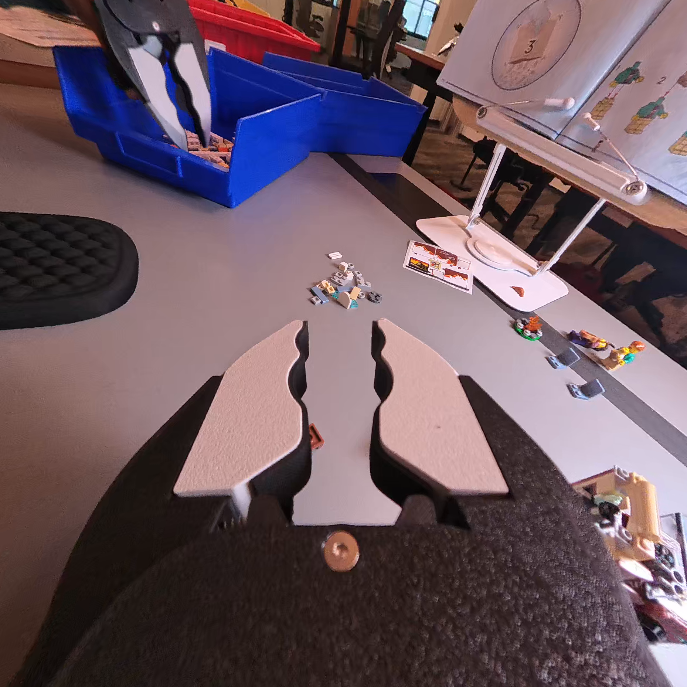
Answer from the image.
Q1. Of the two, the grey table seen at [217, 256] and the white stand seen at [497, 264], which is closest to the camera?
A1. the grey table

Q2. Compare the partly built vehicle seen at [639, 525] with pixel [537, 36]: which one is closer to the camera?
A2. the partly built vehicle seen at [639, 525]

Q3. What distance is the minifigure seen at [620, 356] from the camera at? Give it in cm. Round it.
A3. 34 centimetres

Q4. Estimate, in the real 3D scene, the distance from the grey table seen at [217, 256] to the instruction booklet seen at [562, 64]. Give it in cm. Round it.
A4. 41 centimetres

Q5. What is the distance between the camera and the sticker sheet seen at [439, 266]? Give it in cm. Round it.
A5. 42 centimetres

Q6. does the bin seen at [271, 149] exceed 80 centimetres in distance from the camera
(yes/no)
A6. no

Q7. What is the depth value of the instruction booklet seen at [562, 64]? Give it in cm. Round it.
A7. 31 centimetres

